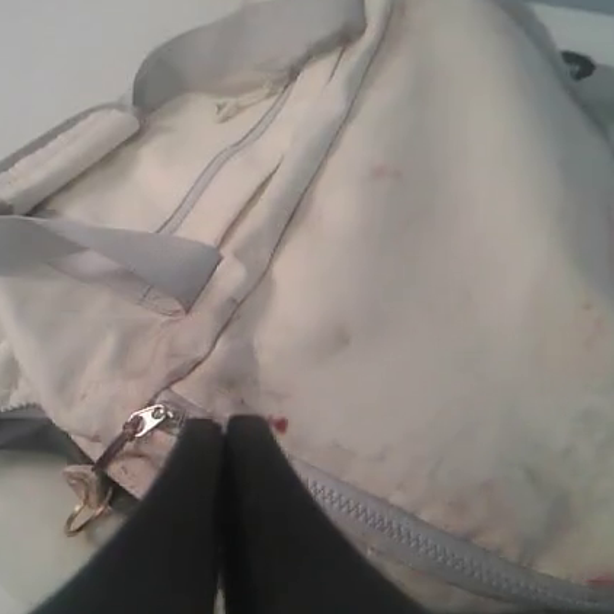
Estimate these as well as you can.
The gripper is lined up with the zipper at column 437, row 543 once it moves 83mm right and 123mm down.
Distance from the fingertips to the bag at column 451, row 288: 270mm.
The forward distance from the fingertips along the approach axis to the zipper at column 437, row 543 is 121mm.
